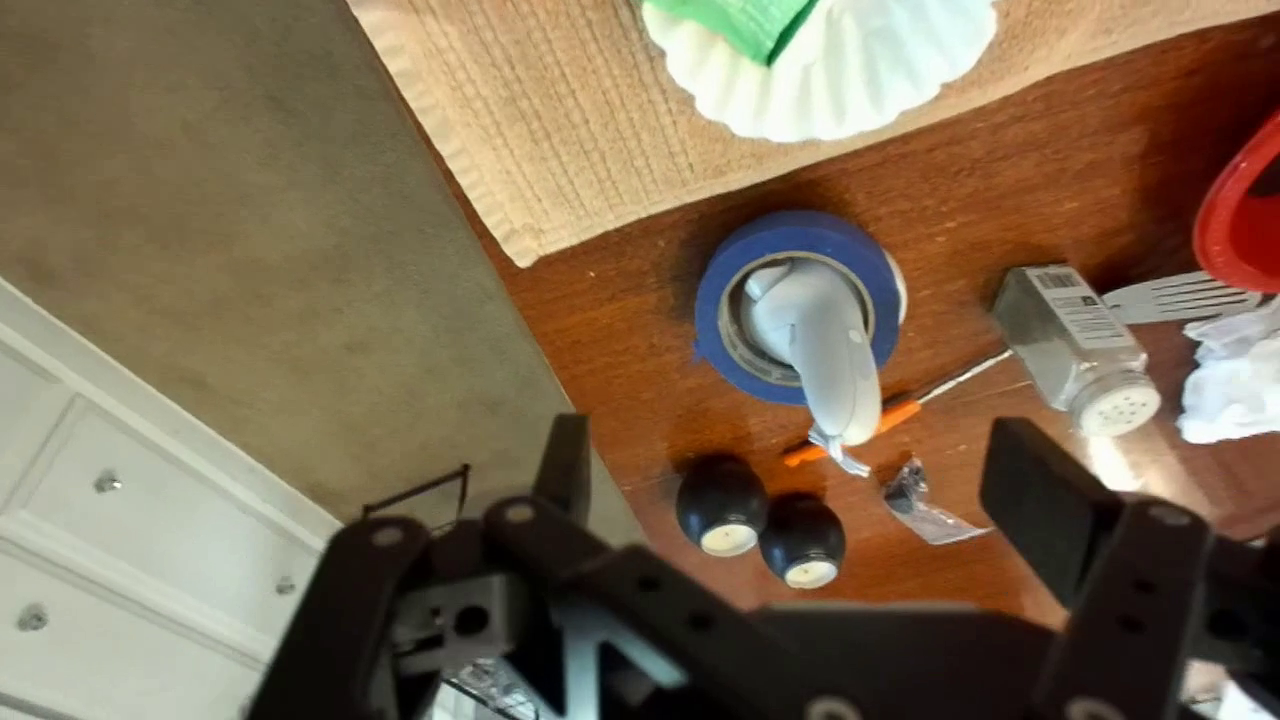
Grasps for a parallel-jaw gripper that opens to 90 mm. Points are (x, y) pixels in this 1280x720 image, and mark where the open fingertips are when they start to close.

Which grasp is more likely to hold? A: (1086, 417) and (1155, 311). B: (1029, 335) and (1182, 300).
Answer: A

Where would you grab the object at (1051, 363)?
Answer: [[1028, 408], [1159, 334]]

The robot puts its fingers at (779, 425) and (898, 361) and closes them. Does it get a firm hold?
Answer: Yes

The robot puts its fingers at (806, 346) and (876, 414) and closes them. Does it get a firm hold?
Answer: Yes

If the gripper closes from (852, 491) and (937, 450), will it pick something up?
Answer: No

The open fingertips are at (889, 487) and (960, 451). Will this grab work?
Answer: No

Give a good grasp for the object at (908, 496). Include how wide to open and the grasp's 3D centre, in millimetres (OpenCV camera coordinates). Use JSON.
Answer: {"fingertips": [[882, 515], [951, 482]], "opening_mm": 60, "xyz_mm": [218, 110, 592]}

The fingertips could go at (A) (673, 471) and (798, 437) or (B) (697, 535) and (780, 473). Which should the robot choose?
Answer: B

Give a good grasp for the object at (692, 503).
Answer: [[662, 513], [780, 486]]

